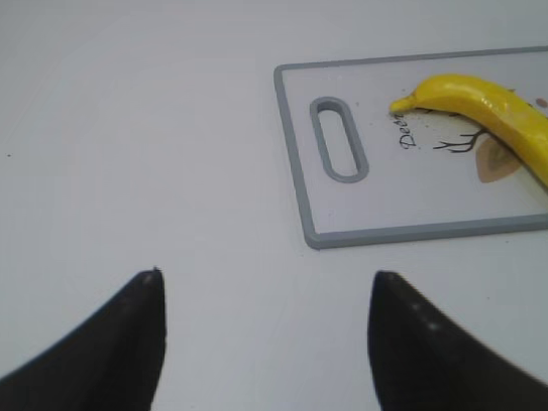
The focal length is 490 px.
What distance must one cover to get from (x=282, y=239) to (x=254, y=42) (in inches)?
10.42

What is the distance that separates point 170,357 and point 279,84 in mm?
292

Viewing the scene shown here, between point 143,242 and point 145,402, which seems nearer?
point 145,402

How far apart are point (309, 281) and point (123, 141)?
222 millimetres

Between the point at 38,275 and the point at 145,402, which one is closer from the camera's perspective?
the point at 145,402

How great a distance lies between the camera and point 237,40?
55.8cm

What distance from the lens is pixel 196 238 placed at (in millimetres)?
401

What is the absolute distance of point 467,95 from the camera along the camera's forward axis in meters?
0.461

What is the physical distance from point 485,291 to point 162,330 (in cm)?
31.6

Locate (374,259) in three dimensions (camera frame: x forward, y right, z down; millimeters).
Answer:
(393, 79, 42)

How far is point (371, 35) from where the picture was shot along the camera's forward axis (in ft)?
1.854

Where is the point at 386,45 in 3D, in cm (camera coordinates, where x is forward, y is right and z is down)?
(55.4, 12.6, -18.0)

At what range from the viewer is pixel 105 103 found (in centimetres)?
49.3

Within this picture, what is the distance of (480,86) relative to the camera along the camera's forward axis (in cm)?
46.1

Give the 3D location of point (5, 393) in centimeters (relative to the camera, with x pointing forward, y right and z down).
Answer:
(7.0, -3.7, 2.6)

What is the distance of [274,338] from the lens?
1.159ft

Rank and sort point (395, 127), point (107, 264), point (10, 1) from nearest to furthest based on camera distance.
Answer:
point (107, 264) < point (395, 127) < point (10, 1)

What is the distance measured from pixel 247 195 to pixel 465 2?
395 millimetres

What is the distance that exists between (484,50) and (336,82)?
0.569 ft

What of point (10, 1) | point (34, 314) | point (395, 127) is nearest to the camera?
point (34, 314)

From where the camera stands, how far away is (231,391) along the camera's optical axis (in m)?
0.332

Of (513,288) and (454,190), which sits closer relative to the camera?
(513,288)

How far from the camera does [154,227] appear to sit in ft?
1.333
